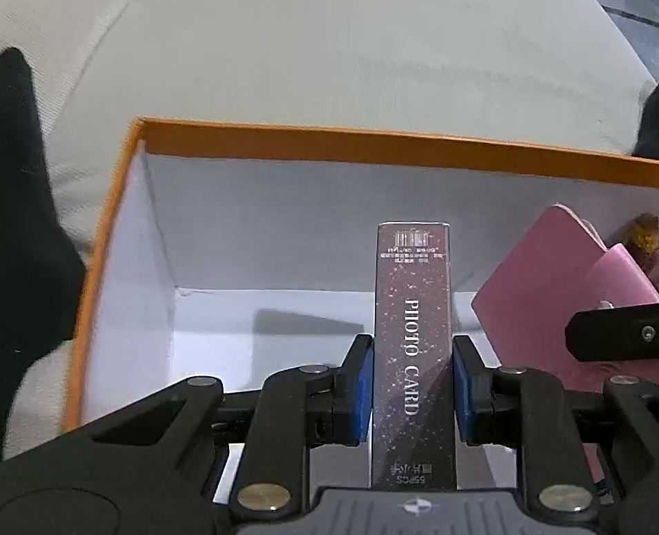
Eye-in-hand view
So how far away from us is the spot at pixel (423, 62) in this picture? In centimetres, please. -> approx. 41 centimetres
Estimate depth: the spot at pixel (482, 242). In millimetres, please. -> approx. 234 millimetres
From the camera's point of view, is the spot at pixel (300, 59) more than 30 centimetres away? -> yes
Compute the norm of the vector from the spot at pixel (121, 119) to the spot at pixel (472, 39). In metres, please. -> approx. 0.32 metres
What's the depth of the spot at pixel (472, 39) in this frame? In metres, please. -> approx. 0.44 metres
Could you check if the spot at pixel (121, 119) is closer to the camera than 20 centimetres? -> no
